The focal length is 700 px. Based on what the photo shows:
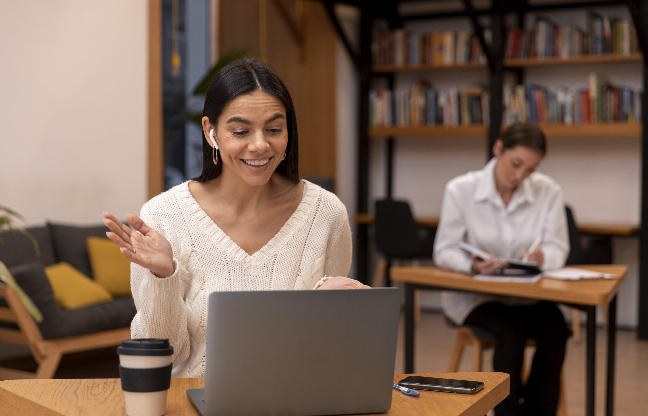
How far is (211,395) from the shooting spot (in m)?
1.08

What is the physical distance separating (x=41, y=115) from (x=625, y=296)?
14.2 ft

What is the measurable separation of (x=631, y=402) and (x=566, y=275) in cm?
118

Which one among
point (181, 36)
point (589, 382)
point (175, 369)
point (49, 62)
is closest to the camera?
point (175, 369)

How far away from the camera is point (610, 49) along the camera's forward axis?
5.11 m

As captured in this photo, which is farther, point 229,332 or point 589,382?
point 589,382

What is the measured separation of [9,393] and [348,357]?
0.64m

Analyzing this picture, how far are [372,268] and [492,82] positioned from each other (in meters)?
2.01

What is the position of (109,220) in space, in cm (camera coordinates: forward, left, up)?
(127, 39, -2)

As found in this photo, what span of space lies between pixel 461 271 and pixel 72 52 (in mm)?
2741

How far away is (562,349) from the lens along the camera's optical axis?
2.65 metres

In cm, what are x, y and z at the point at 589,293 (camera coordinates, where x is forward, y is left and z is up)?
(235, -89, -29)

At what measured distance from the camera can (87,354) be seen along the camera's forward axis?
4211 millimetres

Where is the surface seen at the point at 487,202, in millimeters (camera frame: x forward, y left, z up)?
(3039, -707, 26)

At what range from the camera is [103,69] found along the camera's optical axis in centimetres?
439

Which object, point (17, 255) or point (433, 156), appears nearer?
point (17, 255)

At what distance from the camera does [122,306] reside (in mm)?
3633

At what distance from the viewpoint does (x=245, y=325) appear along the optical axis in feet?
3.46

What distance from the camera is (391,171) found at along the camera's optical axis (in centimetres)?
629

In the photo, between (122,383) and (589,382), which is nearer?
(122,383)

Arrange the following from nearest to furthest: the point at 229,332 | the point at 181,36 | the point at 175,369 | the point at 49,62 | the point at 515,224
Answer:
the point at 229,332, the point at 175,369, the point at 515,224, the point at 49,62, the point at 181,36

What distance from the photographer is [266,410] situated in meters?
1.10

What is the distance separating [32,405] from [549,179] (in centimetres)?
252
